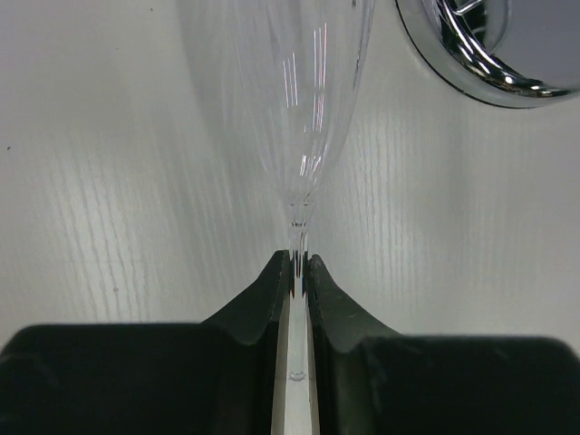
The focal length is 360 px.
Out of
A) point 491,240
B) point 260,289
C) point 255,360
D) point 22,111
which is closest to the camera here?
point 255,360

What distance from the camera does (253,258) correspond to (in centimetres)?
18.1

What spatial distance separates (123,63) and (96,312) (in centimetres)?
12.0

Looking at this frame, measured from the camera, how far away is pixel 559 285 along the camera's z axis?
208 millimetres

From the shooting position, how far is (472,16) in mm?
152

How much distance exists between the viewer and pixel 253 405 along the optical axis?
61 mm

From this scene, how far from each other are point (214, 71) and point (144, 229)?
0.082m

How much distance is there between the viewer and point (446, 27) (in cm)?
15.3

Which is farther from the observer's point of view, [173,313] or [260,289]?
[173,313]

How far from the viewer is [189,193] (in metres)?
0.170

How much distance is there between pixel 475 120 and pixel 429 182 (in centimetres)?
3.9

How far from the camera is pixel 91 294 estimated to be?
17.4 centimetres

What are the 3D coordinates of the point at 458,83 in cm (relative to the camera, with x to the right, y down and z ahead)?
(8.0, -6.5, 17.1)

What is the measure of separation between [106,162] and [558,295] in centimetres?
25.9

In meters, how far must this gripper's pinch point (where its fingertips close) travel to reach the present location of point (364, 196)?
0.056

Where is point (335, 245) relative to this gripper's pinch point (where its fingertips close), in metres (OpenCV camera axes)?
(0.020, -0.005, 0.036)

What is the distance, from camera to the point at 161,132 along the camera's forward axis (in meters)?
0.163

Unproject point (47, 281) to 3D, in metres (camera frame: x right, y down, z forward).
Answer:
(-0.120, 0.031, 0.171)

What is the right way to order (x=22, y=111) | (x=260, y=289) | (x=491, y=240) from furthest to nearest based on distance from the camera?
(x=491, y=240), (x=22, y=111), (x=260, y=289)

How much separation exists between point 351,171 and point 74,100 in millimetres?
131

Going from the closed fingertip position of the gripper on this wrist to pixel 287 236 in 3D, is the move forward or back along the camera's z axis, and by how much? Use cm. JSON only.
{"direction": "forward", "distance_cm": 3.1}

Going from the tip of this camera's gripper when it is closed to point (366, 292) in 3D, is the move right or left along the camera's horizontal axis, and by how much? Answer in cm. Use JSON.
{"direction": "right", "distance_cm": 3.8}

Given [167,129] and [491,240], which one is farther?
[491,240]

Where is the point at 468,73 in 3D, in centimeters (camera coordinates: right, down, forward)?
(8.1, -6.7, 16.4)

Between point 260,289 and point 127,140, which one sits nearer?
point 260,289

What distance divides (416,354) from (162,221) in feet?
0.520

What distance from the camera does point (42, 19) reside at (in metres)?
0.147
